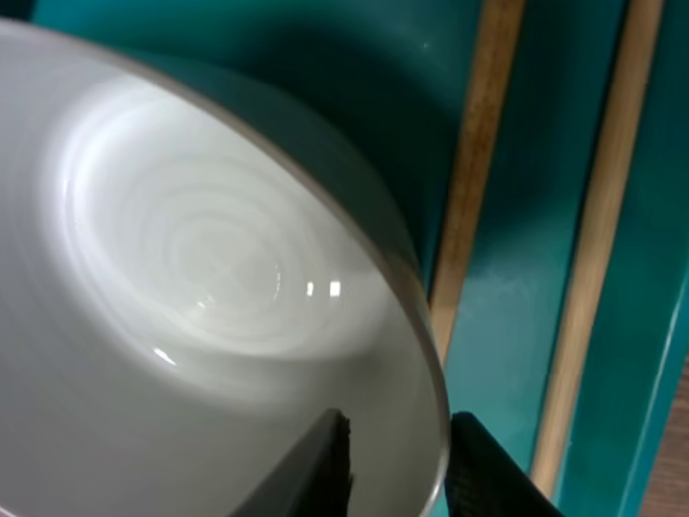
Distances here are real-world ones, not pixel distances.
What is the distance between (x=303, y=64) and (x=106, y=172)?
0.176 feet

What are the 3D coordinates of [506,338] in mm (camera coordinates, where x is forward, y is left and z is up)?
(117, -40, -20)

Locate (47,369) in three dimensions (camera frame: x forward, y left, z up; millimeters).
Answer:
(132, 75, -28)

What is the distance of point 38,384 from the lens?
0.130 meters

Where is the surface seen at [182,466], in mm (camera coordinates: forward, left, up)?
(137, 43, -56)

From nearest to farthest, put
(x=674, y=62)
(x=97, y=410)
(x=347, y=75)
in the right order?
(x=674, y=62) < (x=347, y=75) < (x=97, y=410)

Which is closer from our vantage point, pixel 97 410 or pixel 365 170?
pixel 365 170

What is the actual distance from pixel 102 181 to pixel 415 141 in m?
0.074

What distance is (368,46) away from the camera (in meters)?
0.095

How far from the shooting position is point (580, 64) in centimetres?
8.5

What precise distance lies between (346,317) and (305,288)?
0.041 ft

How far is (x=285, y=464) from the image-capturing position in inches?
2.86

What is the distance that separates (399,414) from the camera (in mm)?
109

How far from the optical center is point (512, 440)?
13.2cm

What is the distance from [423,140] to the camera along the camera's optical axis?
10.1 cm

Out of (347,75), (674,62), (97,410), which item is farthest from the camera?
(97,410)

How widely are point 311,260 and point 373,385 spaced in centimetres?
3.4

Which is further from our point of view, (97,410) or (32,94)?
(97,410)

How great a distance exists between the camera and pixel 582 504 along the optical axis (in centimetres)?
13.1

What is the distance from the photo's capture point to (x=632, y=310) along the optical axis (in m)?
0.098

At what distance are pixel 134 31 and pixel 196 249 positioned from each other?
49 mm

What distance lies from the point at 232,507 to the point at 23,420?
0.181 feet
